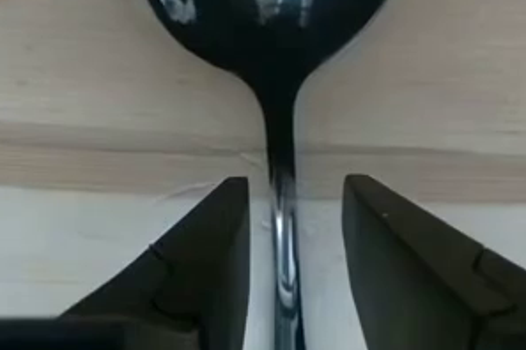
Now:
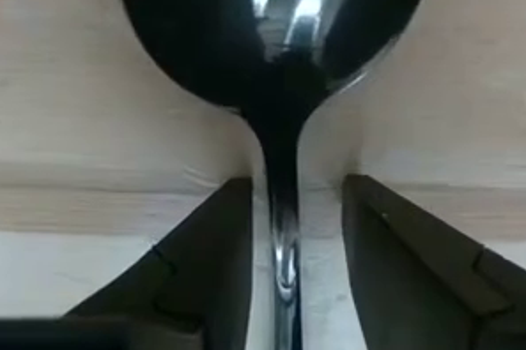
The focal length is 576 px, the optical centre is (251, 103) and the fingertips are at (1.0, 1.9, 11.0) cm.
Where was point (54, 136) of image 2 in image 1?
[75, 99]
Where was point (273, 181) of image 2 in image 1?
[272, 145]
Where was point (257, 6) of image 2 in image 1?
out of view
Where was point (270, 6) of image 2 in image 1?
out of view
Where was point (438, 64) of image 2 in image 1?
[420, 35]
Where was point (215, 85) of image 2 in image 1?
[216, 47]
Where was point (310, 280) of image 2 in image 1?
[308, 242]
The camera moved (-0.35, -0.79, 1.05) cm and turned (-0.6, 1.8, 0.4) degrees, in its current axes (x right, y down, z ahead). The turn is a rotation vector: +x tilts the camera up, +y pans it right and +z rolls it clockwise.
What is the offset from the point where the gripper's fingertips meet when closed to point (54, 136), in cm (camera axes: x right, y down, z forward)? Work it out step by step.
In image 1: (75, 99)
Lens distortion: small
Corrected for the turn = (75, 99) rotated by (0.6, -1.8, -0.4) degrees = (55, 94)
Disparity in y = 94 - 136 = -42 px
Pixels from centre = 94 - 103 = -9 px
Depth = (focal length * move down - pixels from centre * move ahead) / disparity = (576 * (-0.79) - (-9) * 1.05) / (-42) = (-455.04 - (-9.45)) / (-42) = -445.59 / (-42) = 10.6 cm
Right of the camera = (x - centre x) * depth / focal length = (54 - 251) * 10.6 / 576 = -3.6 cm
Down from the camera = (y - centre y) * depth / focal length = (136 - 103) * 10.6 / 576 = 0.6 cm
From the fingertips = (right, down, depth) - fingertips = (-3.6, 0.6, 10.6) - (1.0, 1.9, 11.0) = (-4.6, -1.3, -0.4) cm
Between the fingers? maybe
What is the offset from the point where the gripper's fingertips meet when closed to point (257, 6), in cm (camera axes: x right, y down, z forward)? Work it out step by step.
In image 1: out of view, so can't triangulate
Depth ~ 9.0 cm
Right of the camera = (x - centre x) * depth / focal length = (257 - 251) * 9.0 / 576 = 0.1 cm
Down from the camera = (y - centre y) * depth / focal length = (6 - 103) * 9.0 / 576 = -1.5 cm
From the fingertips = (right, down, depth) - fingertips = (0.1, -1.5, 9.0) - (1.0, 1.9, 11.0) = (-0.9, -3.4, -2.0) cm
Between the fingers? no
